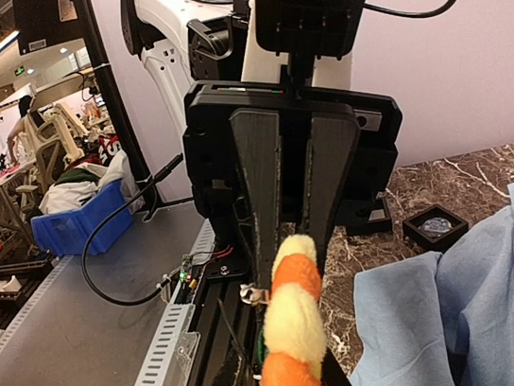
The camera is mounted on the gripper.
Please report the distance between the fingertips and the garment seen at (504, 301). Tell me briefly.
19.9 cm away.

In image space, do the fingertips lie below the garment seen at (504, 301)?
Yes.

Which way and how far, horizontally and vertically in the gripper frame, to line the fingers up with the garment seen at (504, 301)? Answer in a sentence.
Go 16.8 cm right and 6.9 cm down.

